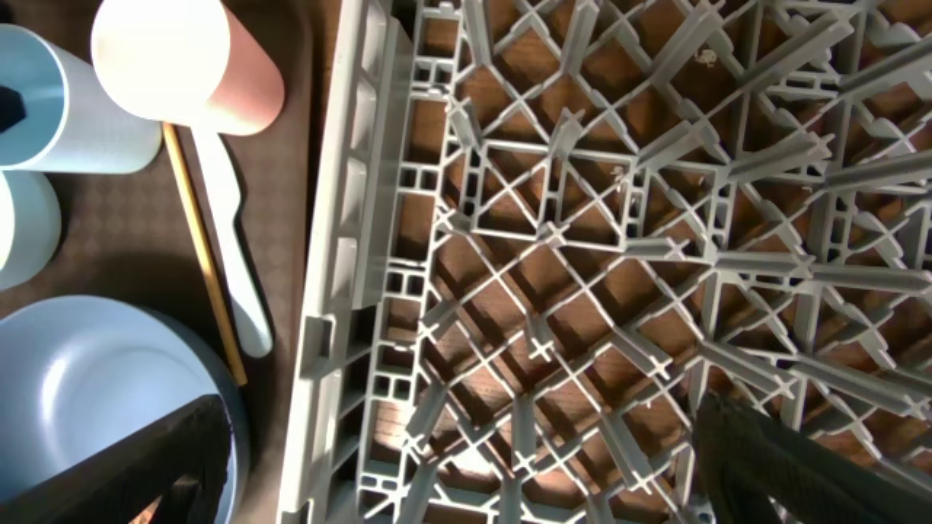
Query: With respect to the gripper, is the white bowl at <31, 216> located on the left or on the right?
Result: left
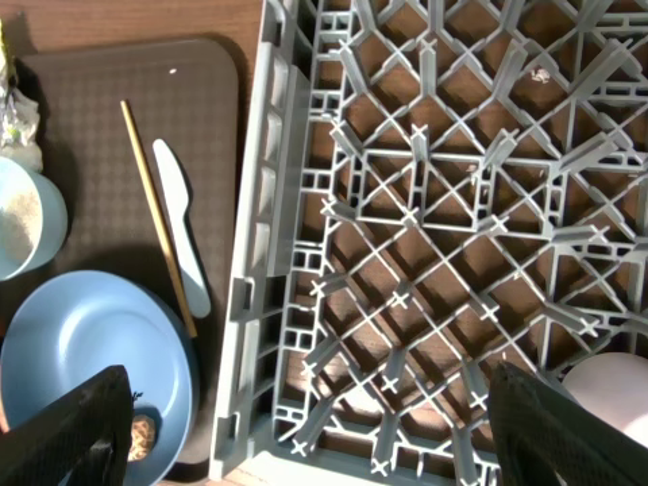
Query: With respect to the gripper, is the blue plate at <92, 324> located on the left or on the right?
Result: left
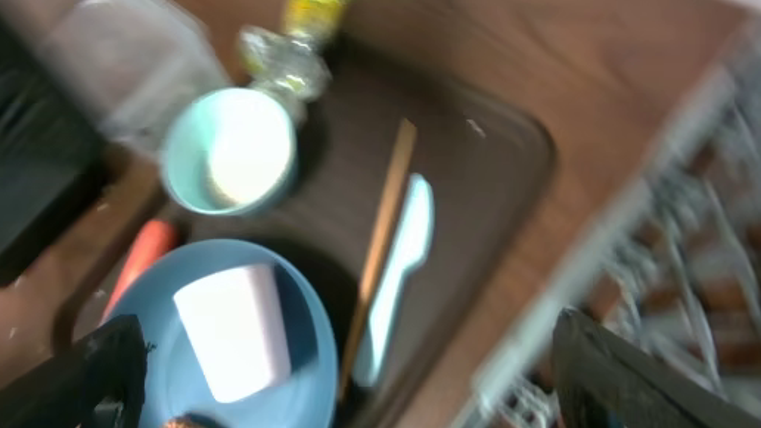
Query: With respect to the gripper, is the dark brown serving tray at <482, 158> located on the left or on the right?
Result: right
